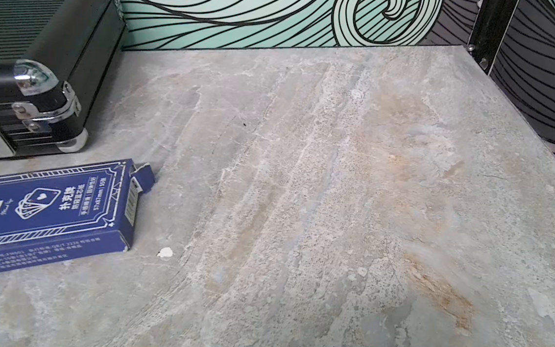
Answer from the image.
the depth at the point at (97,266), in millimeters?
Around 217 mm
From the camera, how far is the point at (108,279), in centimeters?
Around 21.0 cm
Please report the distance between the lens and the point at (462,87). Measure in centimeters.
Around 34.0 cm
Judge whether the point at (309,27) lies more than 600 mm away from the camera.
No
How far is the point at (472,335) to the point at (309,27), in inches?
Around 15.0 in
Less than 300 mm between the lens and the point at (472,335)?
Yes
